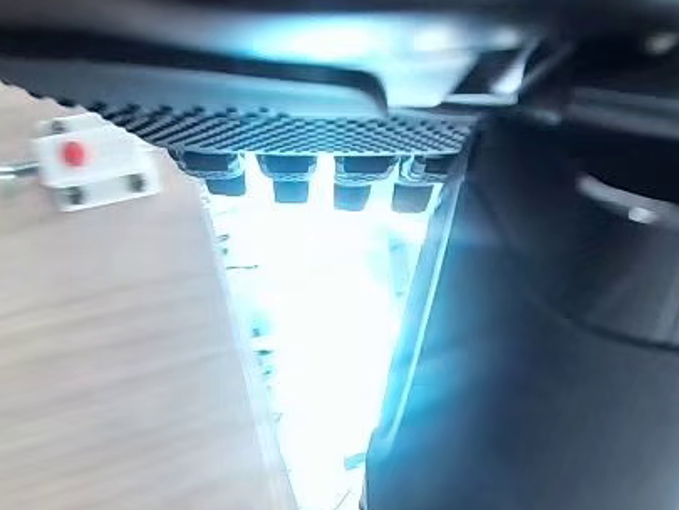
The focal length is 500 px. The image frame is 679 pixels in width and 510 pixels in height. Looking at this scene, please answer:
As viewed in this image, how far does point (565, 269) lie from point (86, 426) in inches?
7.81

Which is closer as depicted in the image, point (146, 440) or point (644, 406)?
point (644, 406)

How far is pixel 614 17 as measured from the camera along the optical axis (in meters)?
0.041

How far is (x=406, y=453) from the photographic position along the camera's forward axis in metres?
0.061

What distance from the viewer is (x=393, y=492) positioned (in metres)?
0.064

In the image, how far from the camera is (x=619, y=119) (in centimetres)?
4.7

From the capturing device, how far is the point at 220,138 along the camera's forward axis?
80mm

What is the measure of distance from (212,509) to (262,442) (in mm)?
34

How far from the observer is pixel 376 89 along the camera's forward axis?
0.049 metres

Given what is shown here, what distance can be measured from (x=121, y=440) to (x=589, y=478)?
0.188 meters

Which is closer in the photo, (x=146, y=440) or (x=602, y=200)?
(x=602, y=200)

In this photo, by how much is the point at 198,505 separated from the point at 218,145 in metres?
0.174

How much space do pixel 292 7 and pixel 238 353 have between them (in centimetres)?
17.9

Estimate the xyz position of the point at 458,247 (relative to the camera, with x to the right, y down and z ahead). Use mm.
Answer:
(13, -1, 55)

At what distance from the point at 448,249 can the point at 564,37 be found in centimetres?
2.3

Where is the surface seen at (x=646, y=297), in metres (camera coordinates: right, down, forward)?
(0.028, 0.004, 0.046)

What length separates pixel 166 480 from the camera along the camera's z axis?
199 mm

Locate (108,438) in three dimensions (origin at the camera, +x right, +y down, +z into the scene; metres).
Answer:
(-0.092, 0.072, 0.193)

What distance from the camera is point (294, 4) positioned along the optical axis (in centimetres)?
4.1

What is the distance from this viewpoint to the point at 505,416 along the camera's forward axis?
54 mm
